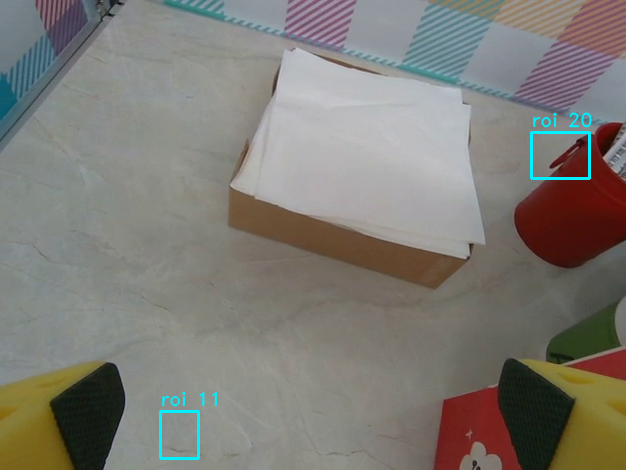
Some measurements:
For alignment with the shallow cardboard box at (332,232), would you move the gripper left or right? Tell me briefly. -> Looks like right.
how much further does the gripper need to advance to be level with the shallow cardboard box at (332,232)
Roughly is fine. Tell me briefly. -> Roughly 22 centimeters.
